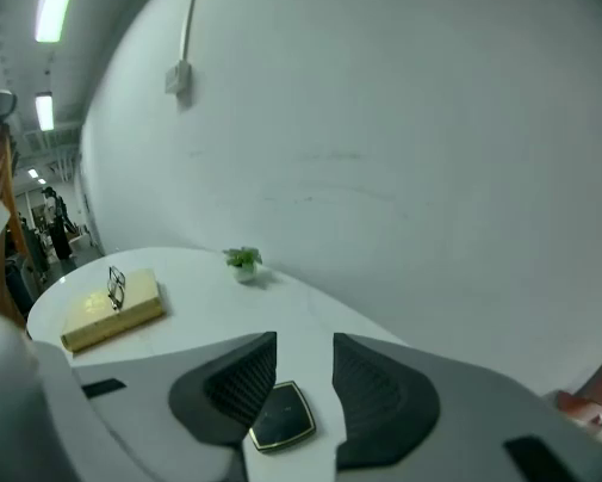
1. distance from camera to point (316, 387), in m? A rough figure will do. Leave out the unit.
0.19
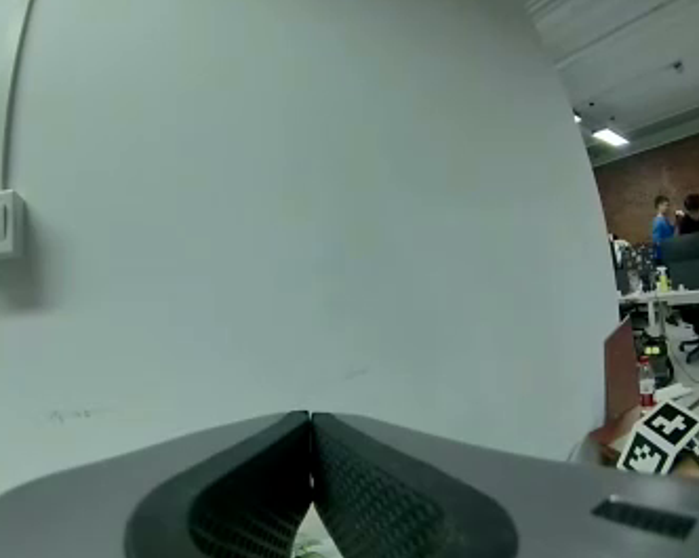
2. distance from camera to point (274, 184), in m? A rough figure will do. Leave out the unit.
0.51
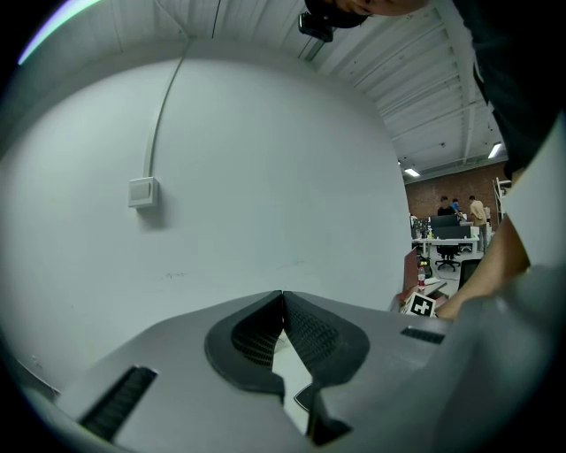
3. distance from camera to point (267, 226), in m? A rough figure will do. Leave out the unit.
0.49
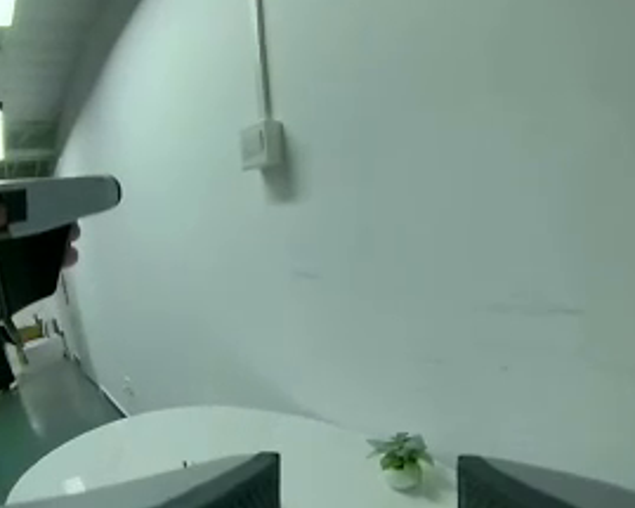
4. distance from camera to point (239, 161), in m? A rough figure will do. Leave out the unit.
0.82
